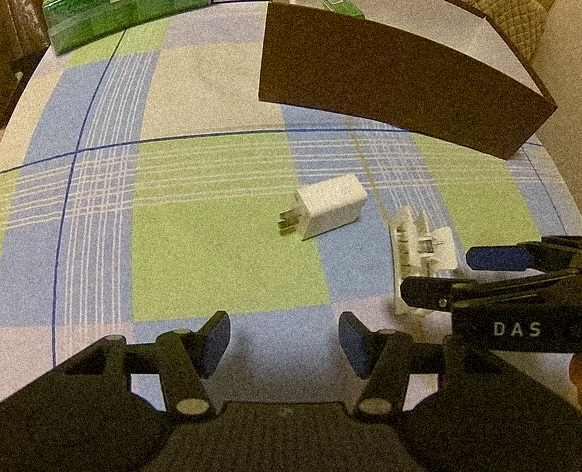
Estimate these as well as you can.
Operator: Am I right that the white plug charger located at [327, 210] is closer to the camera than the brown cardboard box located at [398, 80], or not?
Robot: yes
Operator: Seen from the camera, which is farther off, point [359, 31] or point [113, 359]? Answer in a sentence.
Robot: Of point [359, 31] and point [113, 359], the one with the larger depth is point [359, 31].
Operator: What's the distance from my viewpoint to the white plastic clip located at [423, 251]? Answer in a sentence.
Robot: Along the camera's viewing axis, the white plastic clip located at [423, 251] is 7.9 inches out.
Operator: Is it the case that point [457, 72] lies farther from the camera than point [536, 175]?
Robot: no
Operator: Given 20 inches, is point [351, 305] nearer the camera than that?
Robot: yes
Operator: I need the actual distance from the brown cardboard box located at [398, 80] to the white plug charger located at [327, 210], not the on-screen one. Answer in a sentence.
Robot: The distance from the brown cardboard box located at [398, 80] to the white plug charger located at [327, 210] is 5.9 inches.
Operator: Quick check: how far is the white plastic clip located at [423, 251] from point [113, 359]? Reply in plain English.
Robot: Straight-line distance, the white plastic clip located at [423, 251] to point [113, 359]: 7.6 inches.
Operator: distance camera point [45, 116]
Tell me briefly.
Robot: Point [45, 116] appears at a camera distance of 9.8 inches.
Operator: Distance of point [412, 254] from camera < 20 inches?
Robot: yes
